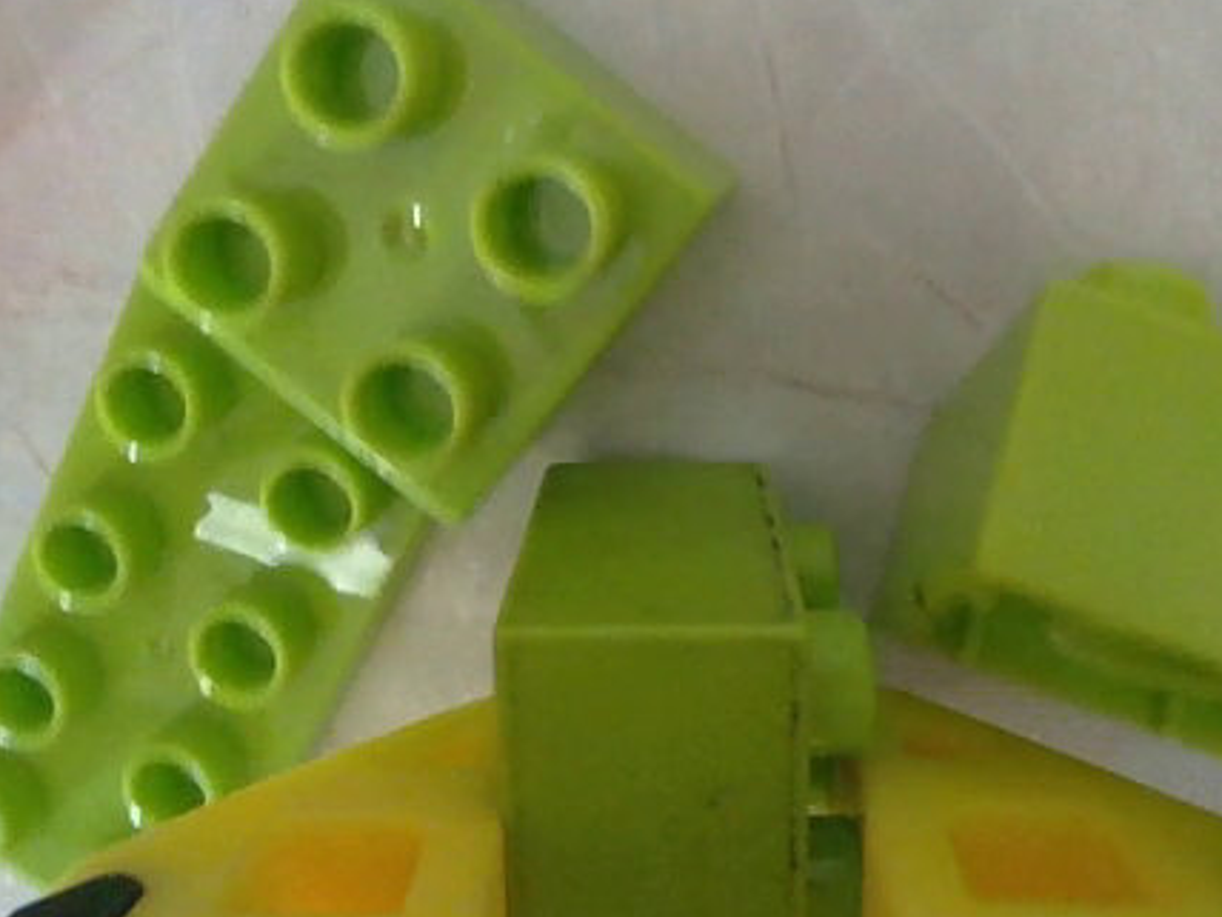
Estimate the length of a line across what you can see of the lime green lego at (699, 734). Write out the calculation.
True size: about 2.4 cm
Opposite edges: (501, 734), (869, 734)
Apparent size = 869 - 501 = 368 px
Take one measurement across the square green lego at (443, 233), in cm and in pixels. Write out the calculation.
True size: about 3.1 cm
Opposite edges: (250, 80), (595, 353)
Apparent size = sqrt((595 - 250)^2 + (353 - 80)^2) = 440 px
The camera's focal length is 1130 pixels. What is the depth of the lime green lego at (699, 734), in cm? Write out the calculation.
Depth = focal length * true size / apparent size = 1130 * 2.4 / 368 = 7.4 cm
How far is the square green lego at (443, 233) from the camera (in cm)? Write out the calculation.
Depth = focal length * true size / apparent size = 1130 * 3.1 / 440 = 8.0 cm
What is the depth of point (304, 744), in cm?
10.1
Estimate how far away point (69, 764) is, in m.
0.103
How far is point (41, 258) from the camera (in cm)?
10.6
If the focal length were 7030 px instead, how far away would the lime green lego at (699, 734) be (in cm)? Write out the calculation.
Depth = focal length * true size / apparent size = 7030 * 2.4 / 368 = 45.8 cm
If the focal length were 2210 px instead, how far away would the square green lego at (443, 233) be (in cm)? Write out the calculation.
Depth = focal length * true size / apparent size = 2210 * 3.1 / 440 = 15.6 cm
